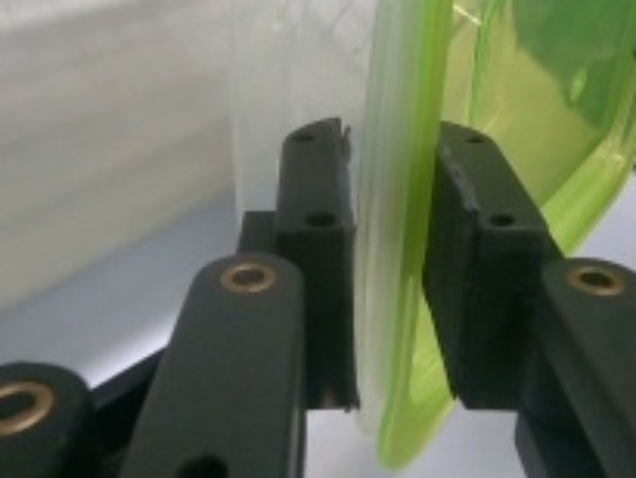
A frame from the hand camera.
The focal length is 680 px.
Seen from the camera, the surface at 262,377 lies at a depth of 61 mm.
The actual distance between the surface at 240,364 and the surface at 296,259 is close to 22 mm.
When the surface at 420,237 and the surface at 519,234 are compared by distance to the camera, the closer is the surface at 519,234.
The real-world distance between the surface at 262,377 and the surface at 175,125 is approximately 308 mm.
